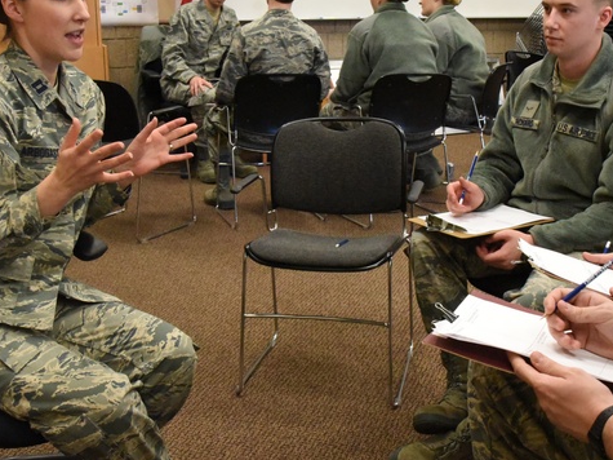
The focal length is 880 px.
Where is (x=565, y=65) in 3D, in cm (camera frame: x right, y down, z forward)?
(72, -45, 240)

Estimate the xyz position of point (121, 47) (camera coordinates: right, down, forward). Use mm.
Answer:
(-1265, -1254, 6139)

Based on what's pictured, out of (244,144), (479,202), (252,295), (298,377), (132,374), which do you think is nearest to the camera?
(132,374)

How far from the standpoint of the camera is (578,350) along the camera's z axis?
1.46m

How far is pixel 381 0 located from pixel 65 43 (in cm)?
327

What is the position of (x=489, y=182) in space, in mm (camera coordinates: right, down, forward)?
(538, -138, 2549)

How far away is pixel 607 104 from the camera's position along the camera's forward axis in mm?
2283

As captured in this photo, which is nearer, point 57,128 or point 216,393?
point 57,128

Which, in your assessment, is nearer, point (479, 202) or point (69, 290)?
point (69, 290)

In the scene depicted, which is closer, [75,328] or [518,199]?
[75,328]

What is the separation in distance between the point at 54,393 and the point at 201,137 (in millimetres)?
3875

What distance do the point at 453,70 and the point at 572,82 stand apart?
2.86 m

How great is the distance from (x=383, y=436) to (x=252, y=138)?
2.22m

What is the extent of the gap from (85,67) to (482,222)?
12.8 feet

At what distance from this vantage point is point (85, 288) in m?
2.09

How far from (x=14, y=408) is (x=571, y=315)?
107 cm

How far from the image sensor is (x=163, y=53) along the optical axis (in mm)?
5330

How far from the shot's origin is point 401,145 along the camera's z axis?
2973mm

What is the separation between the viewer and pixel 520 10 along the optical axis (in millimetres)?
7370

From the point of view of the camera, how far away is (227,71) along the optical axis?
4751 millimetres

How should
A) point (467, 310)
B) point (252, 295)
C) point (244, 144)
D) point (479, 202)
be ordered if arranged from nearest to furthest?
point (467, 310), point (479, 202), point (252, 295), point (244, 144)

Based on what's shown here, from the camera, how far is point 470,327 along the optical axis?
4.98ft

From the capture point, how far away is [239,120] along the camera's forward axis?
173 inches
